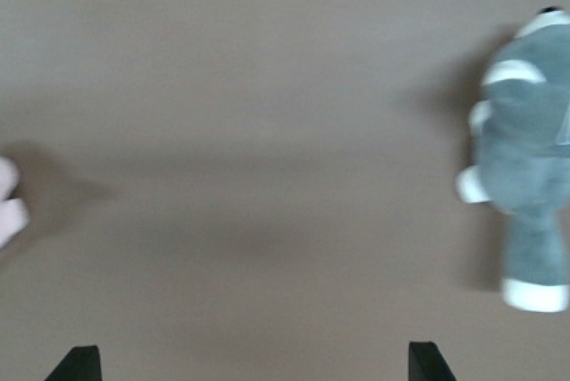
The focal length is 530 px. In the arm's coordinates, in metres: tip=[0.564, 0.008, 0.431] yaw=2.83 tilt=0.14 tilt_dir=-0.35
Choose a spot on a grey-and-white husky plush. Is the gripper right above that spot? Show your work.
Grey-and-white husky plush: at (558, 133)
Where the gripper would land: (332, 172)
Offset right in the picture ≈ 0.192 m
Offset up in the picture ≈ 0.052 m
Picture right, in the arm's axes = (cos(yaw), sin(yaw)) = (cos(2.83), sin(2.83)) = (-0.952, 0.307)
Picture up, in the arm's axes = (-sin(yaw), cos(yaw)) = (-0.307, -0.952)
Move = offset right × picture right + offset up × picture up = 0.192 × (-0.952, 0.307) + 0.052 × (-0.307, -0.952) = (-0.199, 0.009) m
Target = tip + move = (0.564, 0.008) + (-0.199, 0.009) = (0.365, 0.017) m
Distance to move = √((-0.199)² + 0.009²) = 0.199 m
Lined up (within 0.02 m)? 0.199 ≥ 0.02, so no
